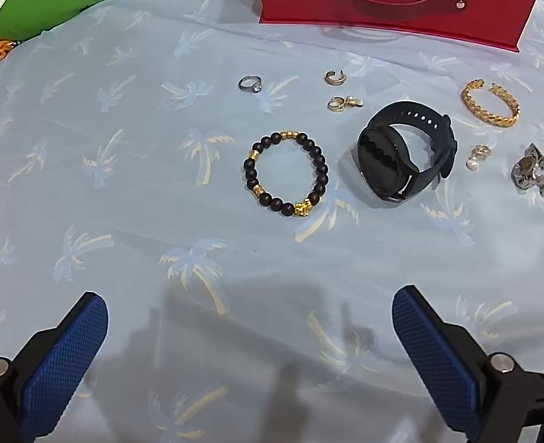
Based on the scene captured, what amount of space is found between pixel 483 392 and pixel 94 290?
0.214 metres

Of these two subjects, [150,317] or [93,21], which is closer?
[150,317]

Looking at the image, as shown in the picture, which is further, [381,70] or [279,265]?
[381,70]

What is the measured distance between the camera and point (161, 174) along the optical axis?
24.6 cm

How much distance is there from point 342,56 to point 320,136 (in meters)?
0.107

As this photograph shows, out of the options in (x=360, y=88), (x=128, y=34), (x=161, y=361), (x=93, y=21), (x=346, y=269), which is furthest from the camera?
(x=93, y=21)

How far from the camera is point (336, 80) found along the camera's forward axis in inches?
11.25

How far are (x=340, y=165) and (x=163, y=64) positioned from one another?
21.8 cm

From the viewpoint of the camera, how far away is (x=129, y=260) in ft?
0.696

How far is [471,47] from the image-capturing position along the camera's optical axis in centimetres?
31.7

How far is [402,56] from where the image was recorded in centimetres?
30.7

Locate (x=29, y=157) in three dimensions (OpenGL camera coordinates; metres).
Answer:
(-0.230, 0.057, -0.271)

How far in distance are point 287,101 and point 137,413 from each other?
253 millimetres

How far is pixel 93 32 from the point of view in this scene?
1.291 feet

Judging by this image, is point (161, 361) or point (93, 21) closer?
point (161, 361)

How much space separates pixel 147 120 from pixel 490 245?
0.286 m

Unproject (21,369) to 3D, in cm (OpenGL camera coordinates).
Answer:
(-6.0, -3.8, -6.4)

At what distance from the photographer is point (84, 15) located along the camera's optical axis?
437 mm

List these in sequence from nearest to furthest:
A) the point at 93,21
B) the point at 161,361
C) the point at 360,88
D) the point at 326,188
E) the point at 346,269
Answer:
the point at 161,361
the point at 346,269
the point at 326,188
the point at 360,88
the point at 93,21

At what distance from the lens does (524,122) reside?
25.5 cm

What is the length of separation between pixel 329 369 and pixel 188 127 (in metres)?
0.208

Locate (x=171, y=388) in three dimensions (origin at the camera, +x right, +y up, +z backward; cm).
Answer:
(-5.3, -9.3, -17.1)

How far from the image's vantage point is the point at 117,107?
0.961 feet
